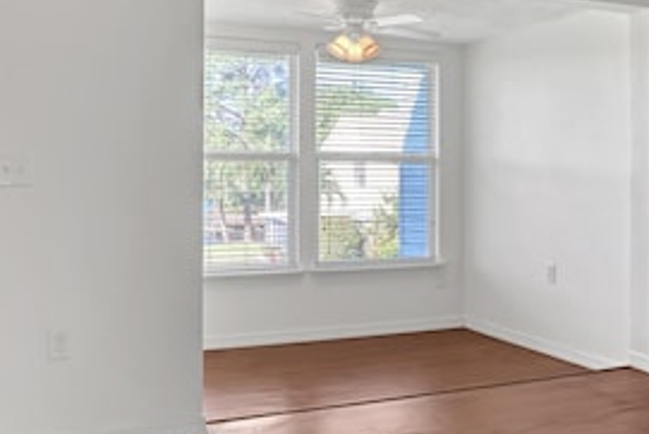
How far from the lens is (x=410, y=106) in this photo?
275 inches

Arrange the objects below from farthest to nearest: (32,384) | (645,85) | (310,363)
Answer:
(310,363)
(645,85)
(32,384)

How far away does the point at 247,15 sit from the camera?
598cm

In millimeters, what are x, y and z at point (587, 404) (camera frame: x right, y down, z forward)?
(1301, 923, 4321)

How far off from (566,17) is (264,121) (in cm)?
227

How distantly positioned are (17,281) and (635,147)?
130 inches

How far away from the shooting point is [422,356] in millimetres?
5984

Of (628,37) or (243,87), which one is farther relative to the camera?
(243,87)

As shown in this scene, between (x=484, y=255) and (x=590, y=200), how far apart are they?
4.37 ft

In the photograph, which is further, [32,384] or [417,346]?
[417,346]

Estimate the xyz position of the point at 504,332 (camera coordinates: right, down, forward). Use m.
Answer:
(1.37, 0.87, 6.68)

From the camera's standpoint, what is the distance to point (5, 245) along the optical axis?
3.67m

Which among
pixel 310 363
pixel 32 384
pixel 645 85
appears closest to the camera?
pixel 32 384

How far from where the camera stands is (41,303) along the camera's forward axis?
3737 mm

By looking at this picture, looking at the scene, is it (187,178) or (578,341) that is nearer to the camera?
(187,178)

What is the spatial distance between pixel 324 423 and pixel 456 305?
3.15 metres

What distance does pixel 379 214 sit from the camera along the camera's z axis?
693cm

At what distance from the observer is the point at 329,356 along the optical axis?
601cm

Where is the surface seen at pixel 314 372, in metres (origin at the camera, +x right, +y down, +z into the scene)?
(-0.04, 0.93, 5.49)

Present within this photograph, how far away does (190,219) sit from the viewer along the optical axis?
3.92 meters

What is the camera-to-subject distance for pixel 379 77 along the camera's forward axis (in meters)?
6.85

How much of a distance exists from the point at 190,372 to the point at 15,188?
1047mm

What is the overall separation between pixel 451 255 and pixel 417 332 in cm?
68
